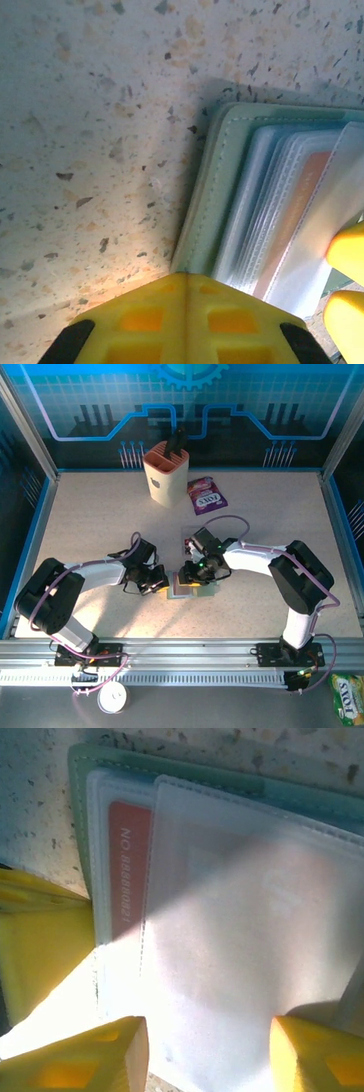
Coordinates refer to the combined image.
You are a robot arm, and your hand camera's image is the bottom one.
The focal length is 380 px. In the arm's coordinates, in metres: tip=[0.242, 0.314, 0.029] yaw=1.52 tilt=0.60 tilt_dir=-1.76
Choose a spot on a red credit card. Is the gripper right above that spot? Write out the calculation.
Red credit card: at (128, 880)
Where the gripper would land: (228, 1015)
Error right in the image ≈ -0.030 m
Error up in the image ≈ 0.033 m
Image right, in the arm's axes = (cos(yaw), sin(yaw)) = (cos(1.52), sin(1.52)) = (0.051, 0.999)
Image up, in the arm's axes = (-sin(yaw), cos(yaw)) = (-0.999, 0.051)
Move = error right × image right + error up × image up = -0.030 × (0.051, 0.999) + 0.033 × (-0.999, 0.051) = (-0.034, -0.028) m
New position = tip + move = (0.242, 0.314) + (-0.034, -0.028) = (0.208, 0.286) m
Distance to move = √((-0.034)² + (-0.028)²) = 0.044 m
Lined up (within 0.02 m)? 0.044 ≥ 0.02, so no
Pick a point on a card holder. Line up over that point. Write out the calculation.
Card holder: at (319, 802)
Where the gripper would land: (228, 1015)
Error right in the image ≈ 0.016 m
Error up in the image ≈ 0.055 m
Image right, in the arm's axes = (cos(yaw), sin(yaw)) = (cos(1.52), sin(1.52)) = (0.051, 0.999)
Image up, in the arm's axes = (-sin(yaw), cos(yaw)) = (-0.999, 0.051)
Move = error right × image right + error up × image up = 0.016 × (0.051, 0.999) + 0.055 × (-0.999, 0.051) = (-0.054, 0.019) m
New position = tip + move = (0.242, 0.314) + (-0.054, 0.019) = (0.188, 0.333) m
Distance to move = √((-0.054)² + 0.019²) = 0.057 m
Lined up before moving (within 0.02 m)? 0.057 ≥ 0.02, so no
